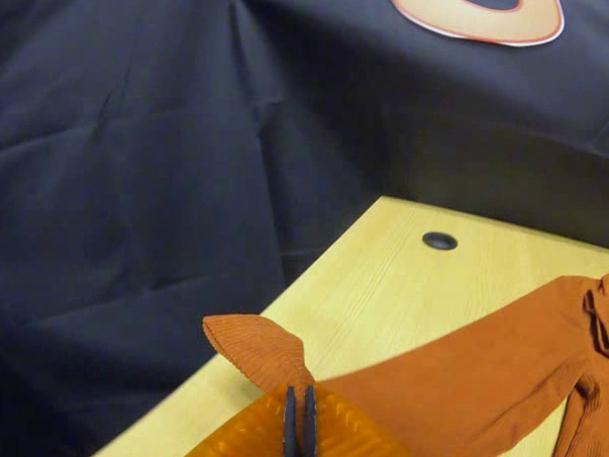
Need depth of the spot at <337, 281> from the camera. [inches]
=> 14.5 inches
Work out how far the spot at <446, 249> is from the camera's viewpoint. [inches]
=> 16.4 inches
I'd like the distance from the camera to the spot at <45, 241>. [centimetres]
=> 42.9 centimetres
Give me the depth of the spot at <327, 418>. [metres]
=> 0.102 metres
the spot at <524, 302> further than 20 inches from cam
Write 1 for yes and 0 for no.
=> 0
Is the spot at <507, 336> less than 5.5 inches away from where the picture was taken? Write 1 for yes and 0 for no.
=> 0
